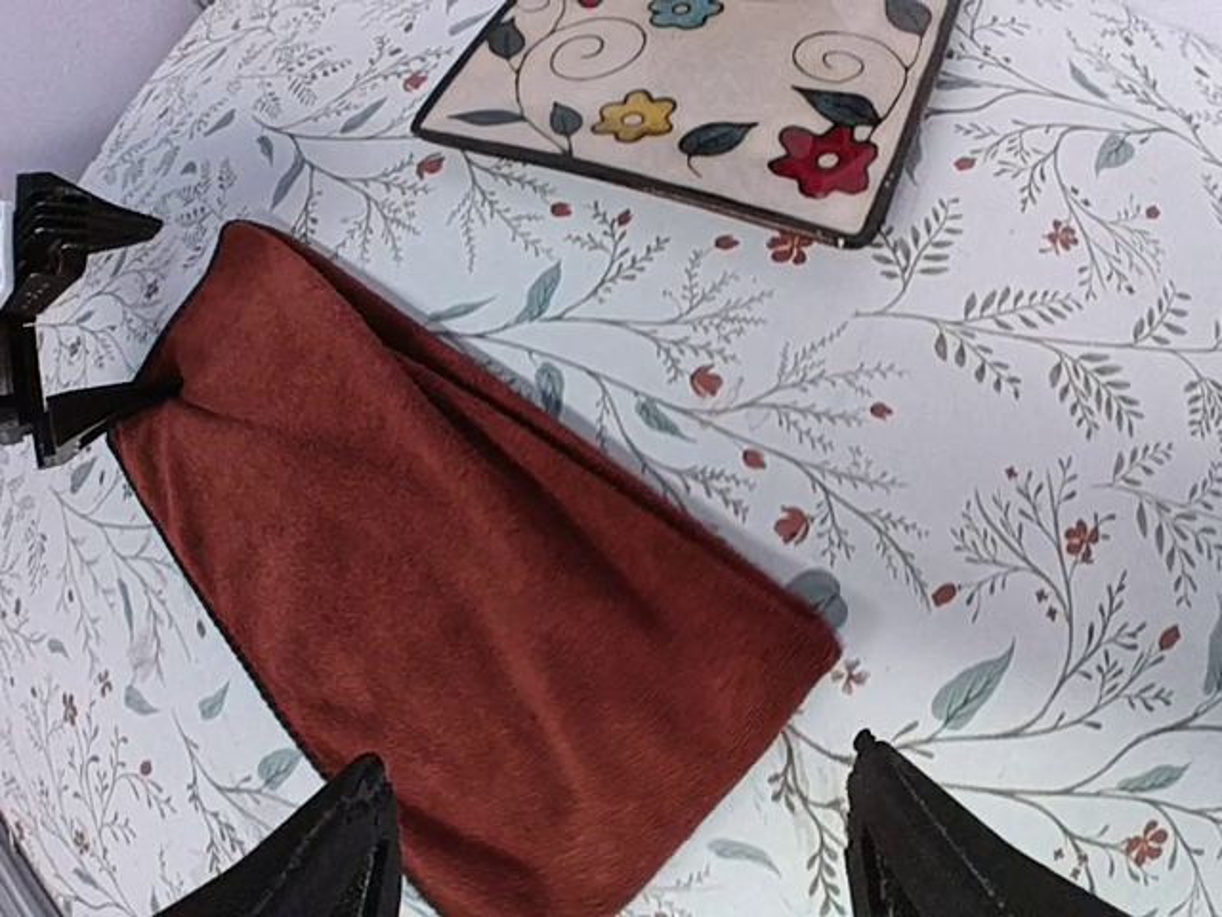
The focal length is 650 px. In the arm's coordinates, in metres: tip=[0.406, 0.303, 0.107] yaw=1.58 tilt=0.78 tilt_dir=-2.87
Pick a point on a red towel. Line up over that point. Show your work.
Red towel: pixel (447, 591)
Where the gripper would land: (699, 724)
Gap right in the image ≈ -0.082 m
Gap up in the image ≈ 0.042 m
Image right, in the arm's axes = (cos(yaw), sin(yaw)) = (cos(1.58), sin(1.58)) = (-0.009, 1.000)
Image up, in the arm's axes = (-sin(yaw), cos(yaw)) = (-1.000, -0.009)
Move = gap right × image right + gap up × image up = -0.082 × (-0.009, 1.000) + 0.042 × (-1.000, -0.009) = (-0.041, -0.082) m
Goal = tip + move = (0.406, 0.303) + (-0.041, -0.082) = (0.365, 0.221) m
Distance to move = √((-0.041)² + (-0.082)²) = 0.092 m
Lined up before the move (within 0.02 m)? 0.092 ≥ 0.02, so no
